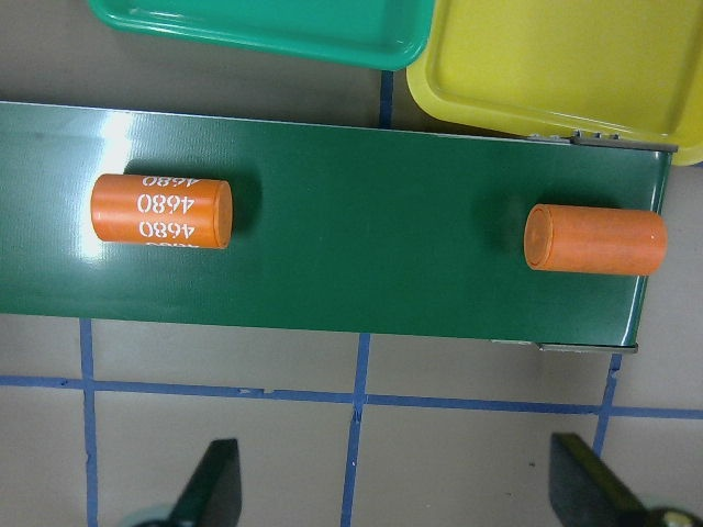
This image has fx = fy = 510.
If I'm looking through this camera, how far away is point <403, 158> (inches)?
Point <403, 158> sits about 14.0 in away.
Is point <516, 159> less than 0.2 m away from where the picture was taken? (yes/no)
no
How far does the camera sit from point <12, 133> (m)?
Looks like 0.344 m.
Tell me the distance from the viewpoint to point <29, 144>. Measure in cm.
About 34.6 cm from the camera.
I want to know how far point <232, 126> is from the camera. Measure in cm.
It's roughly 34.8 cm from the lens.
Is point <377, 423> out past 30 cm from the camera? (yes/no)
yes
